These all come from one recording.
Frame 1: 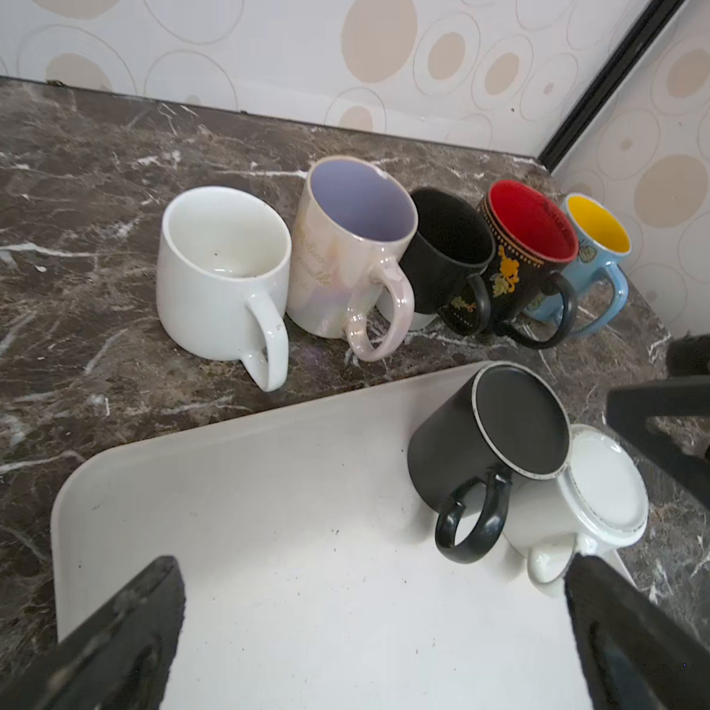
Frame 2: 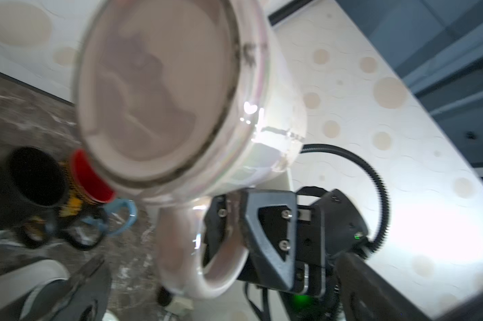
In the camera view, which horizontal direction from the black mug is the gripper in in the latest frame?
right
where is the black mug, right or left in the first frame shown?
right
